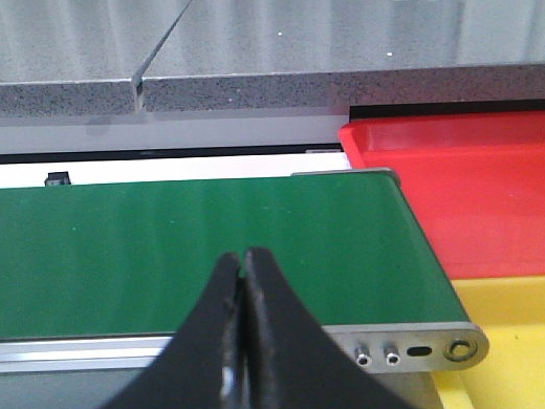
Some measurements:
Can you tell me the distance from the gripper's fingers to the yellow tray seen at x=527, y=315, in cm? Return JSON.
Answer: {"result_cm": 29.2}
